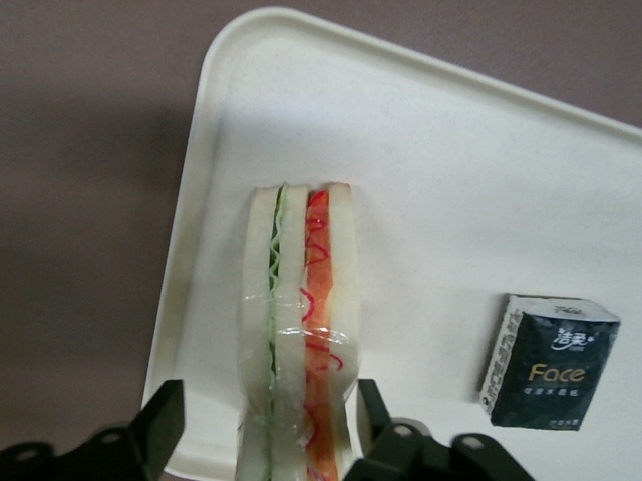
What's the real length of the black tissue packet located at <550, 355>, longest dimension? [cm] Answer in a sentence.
Taking its longest dimension, the black tissue packet located at <550, 355> measures about 7.3 cm.

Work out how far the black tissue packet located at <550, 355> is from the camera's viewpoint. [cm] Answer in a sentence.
From the viewpoint of this photo, the black tissue packet located at <550, 355> is 19.6 cm away.

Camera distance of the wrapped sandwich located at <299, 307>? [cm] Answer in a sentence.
The camera sees the wrapped sandwich located at <299, 307> at a depth of 14.4 cm.

